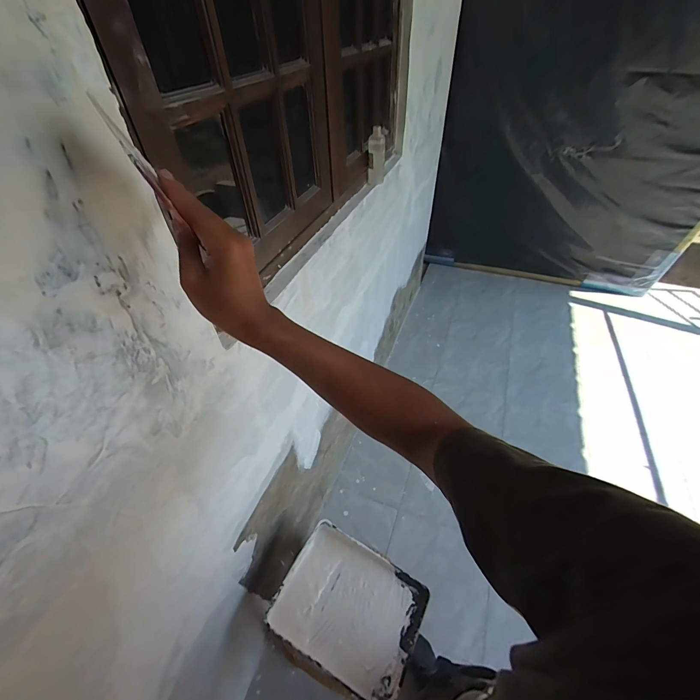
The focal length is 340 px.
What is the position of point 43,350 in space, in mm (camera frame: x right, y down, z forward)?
(-283, 0, 313)

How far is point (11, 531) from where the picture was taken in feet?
1.070

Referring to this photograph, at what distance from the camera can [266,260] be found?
665mm

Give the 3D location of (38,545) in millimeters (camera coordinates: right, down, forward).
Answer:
(-324, 203, 354)

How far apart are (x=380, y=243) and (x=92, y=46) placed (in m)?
1.038

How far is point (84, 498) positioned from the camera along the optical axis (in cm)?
39.0

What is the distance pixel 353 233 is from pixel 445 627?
1.407 metres

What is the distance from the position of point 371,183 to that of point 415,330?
131.8cm

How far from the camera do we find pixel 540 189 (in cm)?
200.9

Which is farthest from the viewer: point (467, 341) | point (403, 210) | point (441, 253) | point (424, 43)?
point (441, 253)

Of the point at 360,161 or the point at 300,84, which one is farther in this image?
the point at 360,161

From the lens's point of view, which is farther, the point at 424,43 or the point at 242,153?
the point at 424,43

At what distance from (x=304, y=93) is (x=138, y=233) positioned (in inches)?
19.23

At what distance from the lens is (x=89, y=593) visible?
433mm

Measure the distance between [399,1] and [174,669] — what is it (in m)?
1.673

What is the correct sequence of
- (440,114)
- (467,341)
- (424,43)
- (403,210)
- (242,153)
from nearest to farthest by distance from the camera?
(242,153) < (424,43) < (403,210) < (440,114) < (467,341)

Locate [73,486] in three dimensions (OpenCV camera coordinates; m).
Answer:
(-0.304, 0.150, 0.373)

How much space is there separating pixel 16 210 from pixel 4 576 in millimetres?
344

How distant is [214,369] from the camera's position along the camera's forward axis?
0.542 metres

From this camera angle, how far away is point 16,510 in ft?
1.070

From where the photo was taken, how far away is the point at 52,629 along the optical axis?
15.88 inches

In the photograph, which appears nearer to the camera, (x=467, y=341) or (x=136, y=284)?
(x=136, y=284)

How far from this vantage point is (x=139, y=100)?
0.369m
